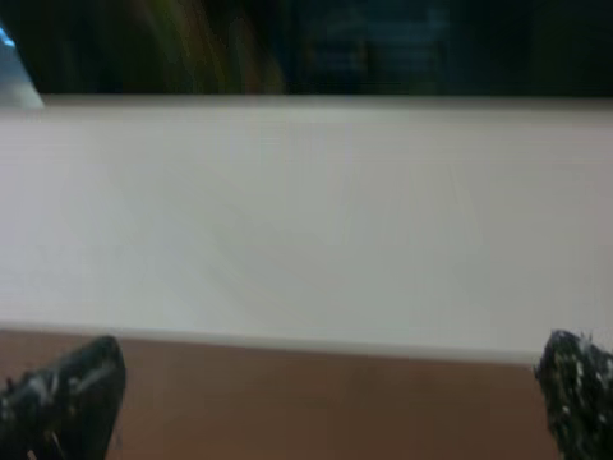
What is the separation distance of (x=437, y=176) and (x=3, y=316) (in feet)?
2.500

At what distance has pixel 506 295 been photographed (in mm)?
608

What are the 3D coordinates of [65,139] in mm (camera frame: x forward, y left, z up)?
(658, 375, 141)

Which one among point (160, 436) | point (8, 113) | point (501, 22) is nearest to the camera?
point (160, 436)

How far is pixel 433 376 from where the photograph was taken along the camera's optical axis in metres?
0.578

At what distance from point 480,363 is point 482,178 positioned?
278 millimetres

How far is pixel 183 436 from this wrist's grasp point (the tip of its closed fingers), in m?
0.435

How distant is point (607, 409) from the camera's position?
71mm

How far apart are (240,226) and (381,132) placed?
254 mm

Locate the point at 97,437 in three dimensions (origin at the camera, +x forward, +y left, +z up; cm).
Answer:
(8.6, 4.3, -4.3)

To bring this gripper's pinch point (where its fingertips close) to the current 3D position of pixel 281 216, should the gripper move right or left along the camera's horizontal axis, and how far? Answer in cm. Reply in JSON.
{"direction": "left", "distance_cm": 4.1}

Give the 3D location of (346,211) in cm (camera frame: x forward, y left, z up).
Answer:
(61.8, -6.1, 2.8)

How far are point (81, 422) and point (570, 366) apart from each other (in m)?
0.098

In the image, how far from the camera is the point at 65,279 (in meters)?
0.703

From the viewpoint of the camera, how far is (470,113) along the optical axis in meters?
0.570

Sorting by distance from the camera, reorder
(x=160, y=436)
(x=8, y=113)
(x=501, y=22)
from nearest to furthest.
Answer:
(x=160, y=436) → (x=501, y=22) → (x=8, y=113)

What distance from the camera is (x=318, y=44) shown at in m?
0.634

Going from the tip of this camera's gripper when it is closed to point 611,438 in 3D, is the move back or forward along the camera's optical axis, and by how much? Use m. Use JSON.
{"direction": "back", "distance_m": 0.017}

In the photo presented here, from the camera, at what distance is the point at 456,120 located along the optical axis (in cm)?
57.4

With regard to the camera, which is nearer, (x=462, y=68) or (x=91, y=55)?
(x=462, y=68)

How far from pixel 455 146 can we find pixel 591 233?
0.768 feet

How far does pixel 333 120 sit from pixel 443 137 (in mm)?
158

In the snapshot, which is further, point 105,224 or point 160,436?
point 105,224

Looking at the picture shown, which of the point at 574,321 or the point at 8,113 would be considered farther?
the point at 8,113

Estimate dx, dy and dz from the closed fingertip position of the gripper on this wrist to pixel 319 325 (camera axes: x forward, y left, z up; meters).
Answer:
(0.562, -0.018, -0.116)

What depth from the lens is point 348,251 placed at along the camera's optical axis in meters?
0.629

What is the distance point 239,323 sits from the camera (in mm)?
675
